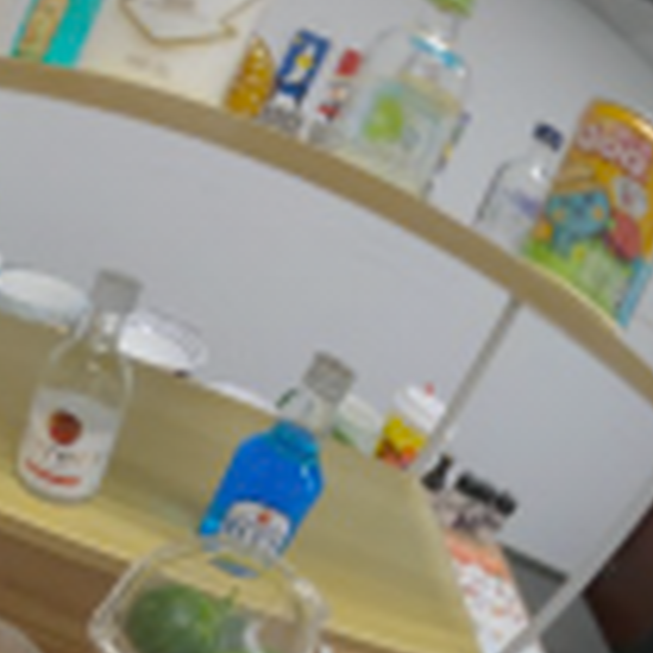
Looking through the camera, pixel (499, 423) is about 230.2 cm away.
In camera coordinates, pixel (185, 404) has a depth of 34.3 cm.
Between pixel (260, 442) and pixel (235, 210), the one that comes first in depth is pixel (260, 442).
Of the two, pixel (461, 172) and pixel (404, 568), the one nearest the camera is pixel (404, 568).
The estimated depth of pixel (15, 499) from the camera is 19.2 cm.
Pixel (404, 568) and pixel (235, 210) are 179.0 cm apart.
